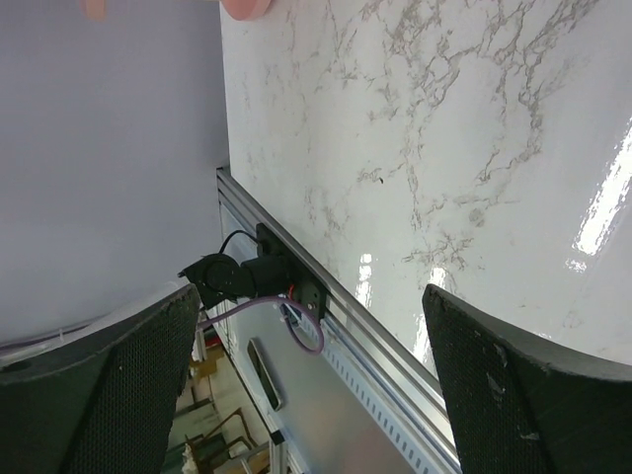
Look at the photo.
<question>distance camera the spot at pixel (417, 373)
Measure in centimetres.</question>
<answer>37.8</answer>
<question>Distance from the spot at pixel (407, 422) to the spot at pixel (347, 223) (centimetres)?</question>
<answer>22.2</answer>
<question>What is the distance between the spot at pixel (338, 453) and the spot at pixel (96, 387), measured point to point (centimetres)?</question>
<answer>60.9</answer>
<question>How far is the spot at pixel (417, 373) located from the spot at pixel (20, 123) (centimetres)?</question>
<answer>65.1</answer>
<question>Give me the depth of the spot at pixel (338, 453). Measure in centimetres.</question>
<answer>59.9</answer>
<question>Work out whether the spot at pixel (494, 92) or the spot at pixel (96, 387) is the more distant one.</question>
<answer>spot at pixel (494, 92)</answer>
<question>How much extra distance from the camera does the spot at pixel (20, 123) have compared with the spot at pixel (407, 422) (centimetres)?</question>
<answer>16.4</answer>
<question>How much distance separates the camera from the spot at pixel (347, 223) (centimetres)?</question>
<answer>42.5</answer>
